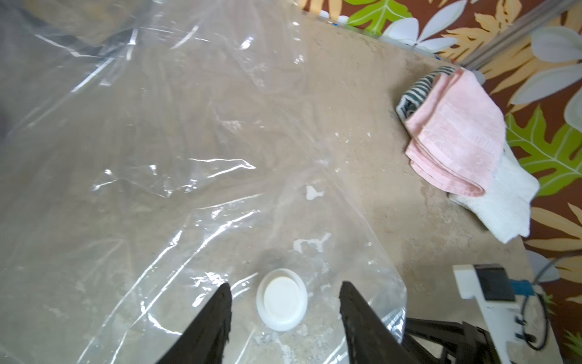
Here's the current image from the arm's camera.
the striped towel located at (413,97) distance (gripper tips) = 42.3 cm
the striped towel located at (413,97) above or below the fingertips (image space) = above
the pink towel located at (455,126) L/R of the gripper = right
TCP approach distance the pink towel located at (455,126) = 31.1 cm
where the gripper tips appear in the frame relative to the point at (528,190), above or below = below
